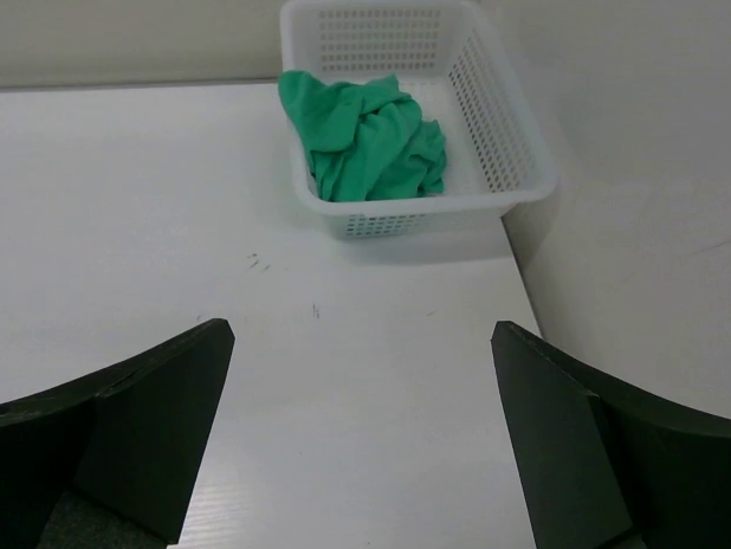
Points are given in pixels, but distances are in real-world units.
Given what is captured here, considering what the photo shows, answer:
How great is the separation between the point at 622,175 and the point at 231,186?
41.0cm

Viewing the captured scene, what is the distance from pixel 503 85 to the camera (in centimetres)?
53.8

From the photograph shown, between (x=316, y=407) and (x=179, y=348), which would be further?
(x=316, y=407)

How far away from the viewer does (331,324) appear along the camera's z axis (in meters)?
0.471

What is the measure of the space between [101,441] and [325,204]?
13.83 inches

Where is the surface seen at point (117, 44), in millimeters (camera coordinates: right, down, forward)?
(-329, -306, 616)

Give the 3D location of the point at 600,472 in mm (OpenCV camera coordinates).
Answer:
(39, 33, 76)

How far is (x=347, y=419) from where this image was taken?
427mm

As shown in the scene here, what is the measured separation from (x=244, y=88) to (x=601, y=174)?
467 millimetres

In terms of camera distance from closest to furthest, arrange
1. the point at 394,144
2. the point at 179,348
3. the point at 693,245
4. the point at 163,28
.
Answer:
the point at 179,348 → the point at 693,245 → the point at 394,144 → the point at 163,28

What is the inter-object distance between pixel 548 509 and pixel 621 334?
0.358m

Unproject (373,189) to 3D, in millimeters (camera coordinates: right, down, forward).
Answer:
(8, -89, 486)

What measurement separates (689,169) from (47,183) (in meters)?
0.631

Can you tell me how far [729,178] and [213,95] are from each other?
57.7 cm

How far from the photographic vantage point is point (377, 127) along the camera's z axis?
0.502 meters

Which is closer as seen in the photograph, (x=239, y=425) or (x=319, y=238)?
(x=239, y=425)

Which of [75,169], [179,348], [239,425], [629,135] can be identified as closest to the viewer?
[179,348]

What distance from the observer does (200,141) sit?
0.578 m

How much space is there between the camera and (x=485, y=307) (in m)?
0.490

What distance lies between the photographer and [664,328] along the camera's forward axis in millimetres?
354

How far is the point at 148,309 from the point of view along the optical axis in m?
0.468

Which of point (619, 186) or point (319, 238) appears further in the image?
point (319, 238)

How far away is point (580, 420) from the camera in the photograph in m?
0.084
